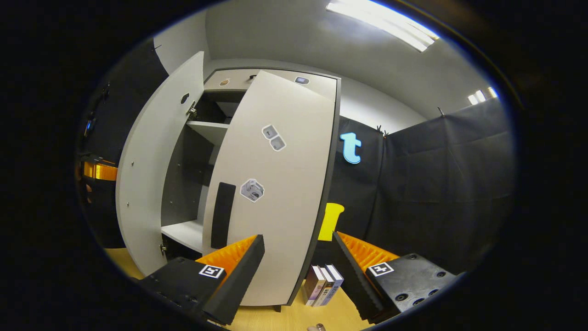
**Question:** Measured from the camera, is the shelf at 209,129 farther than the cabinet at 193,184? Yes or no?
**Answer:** no

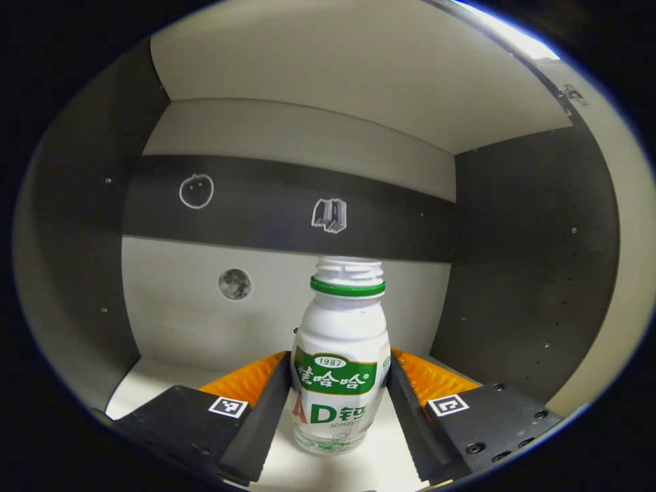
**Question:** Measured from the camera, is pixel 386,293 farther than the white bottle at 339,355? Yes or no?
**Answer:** yes

